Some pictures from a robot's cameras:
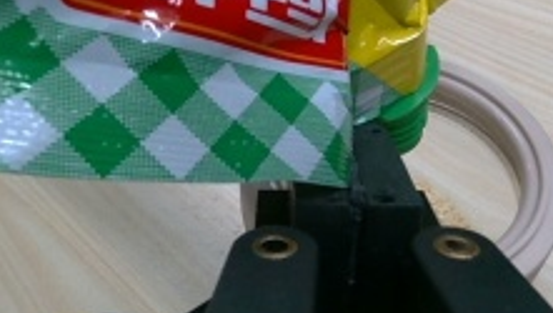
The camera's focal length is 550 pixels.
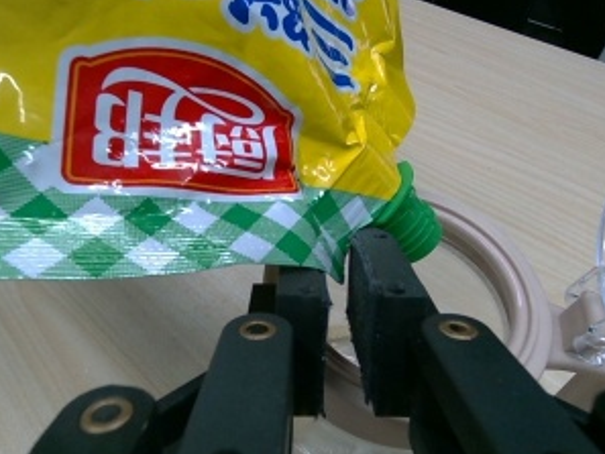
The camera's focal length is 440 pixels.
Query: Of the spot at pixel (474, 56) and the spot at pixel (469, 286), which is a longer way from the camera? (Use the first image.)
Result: The spot at pixel (474, 56).
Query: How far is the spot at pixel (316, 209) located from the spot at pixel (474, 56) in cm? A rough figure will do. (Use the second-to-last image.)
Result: 25 centimeters.
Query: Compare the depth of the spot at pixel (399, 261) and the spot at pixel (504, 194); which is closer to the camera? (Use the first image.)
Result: The spot at pixel (399, 261).
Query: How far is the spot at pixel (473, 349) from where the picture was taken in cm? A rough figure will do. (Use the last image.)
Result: 7 centimeters.
